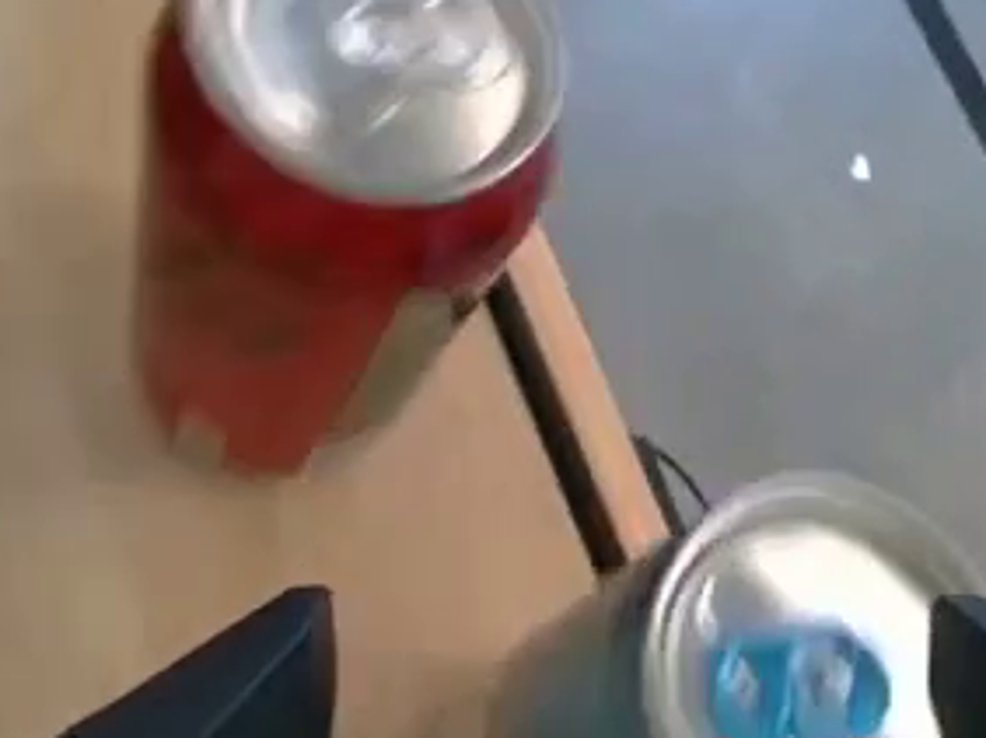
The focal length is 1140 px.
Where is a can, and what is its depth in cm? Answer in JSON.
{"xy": [351, 71], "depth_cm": 16.1}
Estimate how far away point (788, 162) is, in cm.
159.3
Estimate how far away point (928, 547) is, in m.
0.149
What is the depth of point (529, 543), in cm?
27.7
